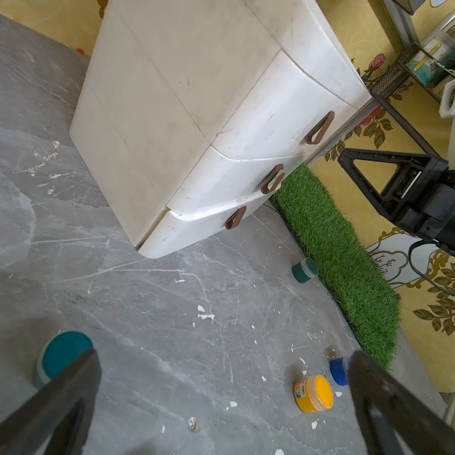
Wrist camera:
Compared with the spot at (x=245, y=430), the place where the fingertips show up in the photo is higher.
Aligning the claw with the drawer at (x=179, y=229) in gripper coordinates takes 4.2 cm to the left and 3.5 cm down.
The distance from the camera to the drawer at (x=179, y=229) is 25.6 cm.
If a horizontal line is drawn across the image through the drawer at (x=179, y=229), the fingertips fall below it.
